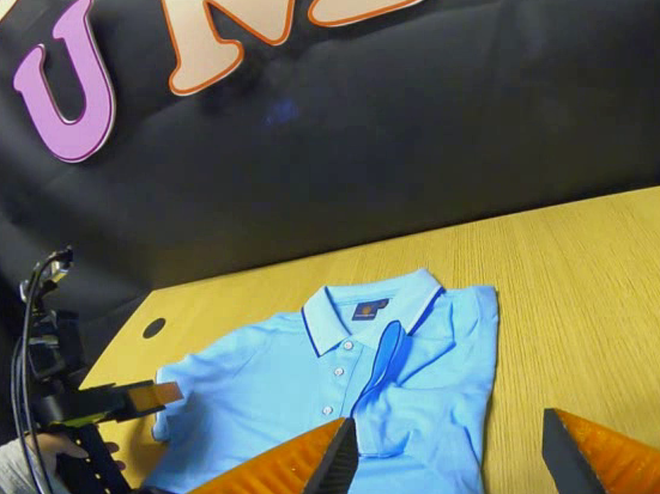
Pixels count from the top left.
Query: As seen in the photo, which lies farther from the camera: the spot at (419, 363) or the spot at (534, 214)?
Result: spot at (534, 214)
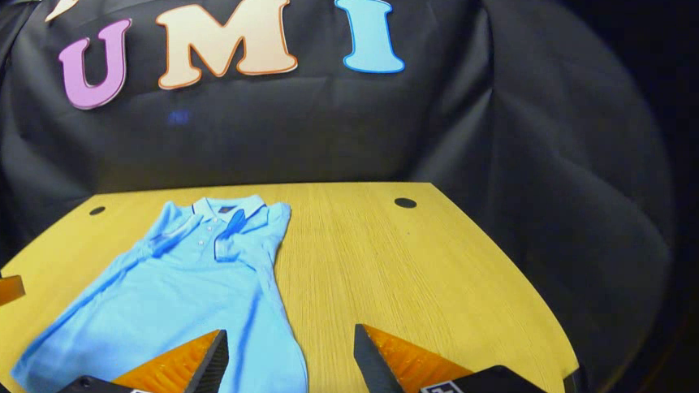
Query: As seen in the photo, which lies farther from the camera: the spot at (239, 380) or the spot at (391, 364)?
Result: spot at (239, 380)
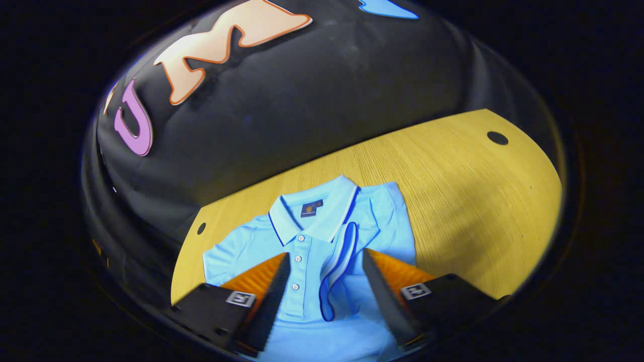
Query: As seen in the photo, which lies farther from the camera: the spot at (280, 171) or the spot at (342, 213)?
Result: spot at (280, 171)
